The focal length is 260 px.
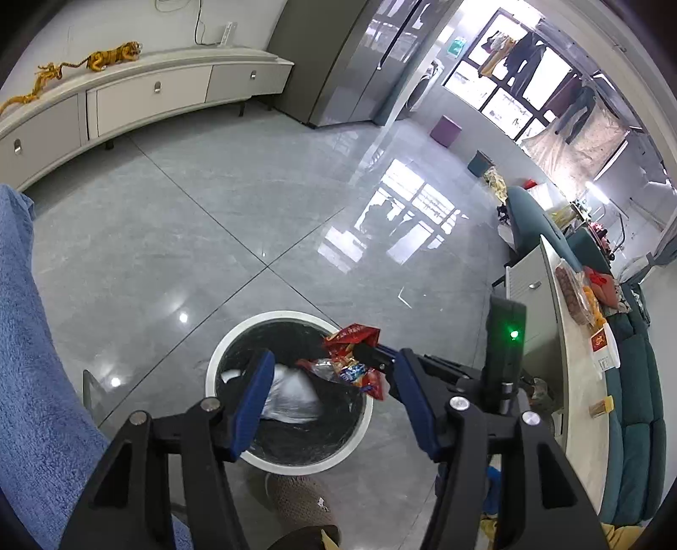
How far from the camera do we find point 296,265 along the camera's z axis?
82.0cm

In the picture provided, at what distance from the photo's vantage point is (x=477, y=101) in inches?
97.71

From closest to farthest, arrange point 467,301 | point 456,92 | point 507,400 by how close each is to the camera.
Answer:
1. point 507,400
2. point 467,301
3. point 456,92

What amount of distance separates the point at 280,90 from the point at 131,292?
147.9 centimetres

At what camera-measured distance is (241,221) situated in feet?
2.705

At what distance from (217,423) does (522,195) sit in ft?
8.173

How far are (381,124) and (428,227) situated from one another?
1.399m

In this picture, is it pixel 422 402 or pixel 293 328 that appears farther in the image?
pixel 293 328

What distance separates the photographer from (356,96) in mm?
1456

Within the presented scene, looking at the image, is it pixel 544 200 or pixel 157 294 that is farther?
pixel 544 200

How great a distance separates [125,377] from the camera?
0.430 m

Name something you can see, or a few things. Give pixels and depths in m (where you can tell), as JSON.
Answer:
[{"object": "round trash bin", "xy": [254, 326], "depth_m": 0.380}, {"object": "wrapper", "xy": [351, 339]}, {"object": "teal sofa", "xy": [635, 402]}, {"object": "blue towel", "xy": [34, 339]}, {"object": "low white cabinet", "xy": [148, 93]}, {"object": "pale table", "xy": [571, 339]}]

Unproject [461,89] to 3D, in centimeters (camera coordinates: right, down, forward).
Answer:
(173.5, -267.3, 247.9)

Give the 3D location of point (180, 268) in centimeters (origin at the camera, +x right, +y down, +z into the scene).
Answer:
(-43.6, -4.5, 64.3)

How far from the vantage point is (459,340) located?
944mm

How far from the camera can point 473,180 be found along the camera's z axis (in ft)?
8.270

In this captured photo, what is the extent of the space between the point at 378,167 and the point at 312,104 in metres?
0.587

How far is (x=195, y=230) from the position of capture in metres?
0.727
